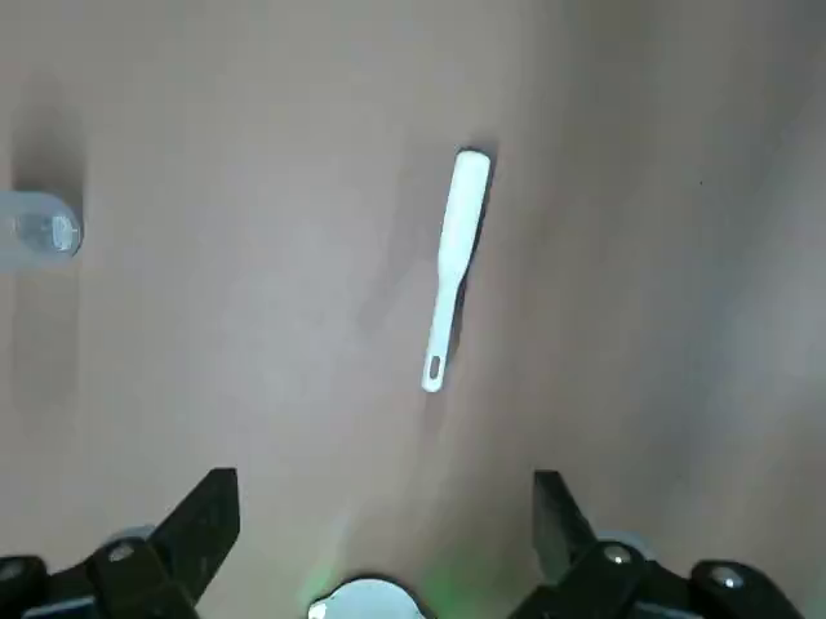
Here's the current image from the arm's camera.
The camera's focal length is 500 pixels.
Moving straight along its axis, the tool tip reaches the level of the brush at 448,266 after 43.9 centimetres.
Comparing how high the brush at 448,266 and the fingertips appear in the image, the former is higher.
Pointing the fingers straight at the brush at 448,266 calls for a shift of 3.9 centimetres right and 5.4 centimetres up.
